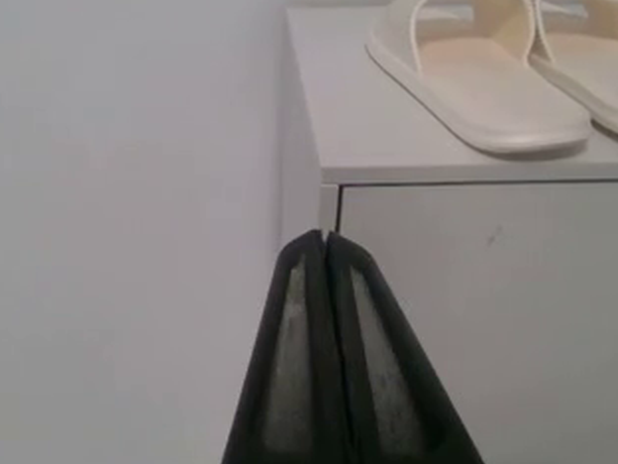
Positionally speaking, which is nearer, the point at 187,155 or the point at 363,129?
the point at 363,129

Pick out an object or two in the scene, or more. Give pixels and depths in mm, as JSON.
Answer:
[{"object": "cabinet", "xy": [531, 294], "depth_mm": 424}]

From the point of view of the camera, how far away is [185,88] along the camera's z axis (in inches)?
25.37

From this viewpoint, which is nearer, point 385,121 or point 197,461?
point 385,121

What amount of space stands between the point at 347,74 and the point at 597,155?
0.174 m

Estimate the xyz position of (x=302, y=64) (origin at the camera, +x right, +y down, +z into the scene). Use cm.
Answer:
(-0.7, -12.0, 47.7)

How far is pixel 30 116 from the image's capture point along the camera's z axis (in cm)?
64.0

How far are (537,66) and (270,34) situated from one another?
26.9cm

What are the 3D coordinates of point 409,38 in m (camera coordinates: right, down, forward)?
(0.063, -0.124, 0.434)

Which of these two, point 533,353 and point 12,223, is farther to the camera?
point 12,223

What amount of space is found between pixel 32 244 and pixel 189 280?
0.183m

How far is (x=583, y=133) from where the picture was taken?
0.369 meters

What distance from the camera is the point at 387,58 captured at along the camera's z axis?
18.21 inches

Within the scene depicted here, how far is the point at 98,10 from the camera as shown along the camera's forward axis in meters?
0.599

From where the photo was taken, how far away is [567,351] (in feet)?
1.514

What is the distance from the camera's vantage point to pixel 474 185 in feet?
1.215

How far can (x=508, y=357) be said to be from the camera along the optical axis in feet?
1.495

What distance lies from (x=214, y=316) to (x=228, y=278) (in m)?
0.061
